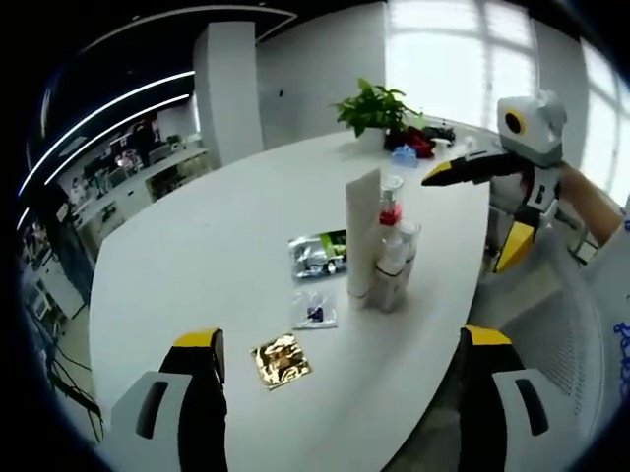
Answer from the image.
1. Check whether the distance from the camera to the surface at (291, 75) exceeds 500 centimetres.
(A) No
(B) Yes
A
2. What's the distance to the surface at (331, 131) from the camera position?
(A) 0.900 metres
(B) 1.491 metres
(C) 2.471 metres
C
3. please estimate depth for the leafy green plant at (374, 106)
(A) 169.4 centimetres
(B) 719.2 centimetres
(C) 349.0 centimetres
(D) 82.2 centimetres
D
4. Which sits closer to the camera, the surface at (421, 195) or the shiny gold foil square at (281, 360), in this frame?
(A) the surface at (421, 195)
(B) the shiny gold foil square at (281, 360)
B
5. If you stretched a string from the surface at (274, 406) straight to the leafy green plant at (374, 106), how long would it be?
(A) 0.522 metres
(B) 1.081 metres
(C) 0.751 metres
B
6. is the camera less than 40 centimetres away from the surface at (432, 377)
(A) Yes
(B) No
A
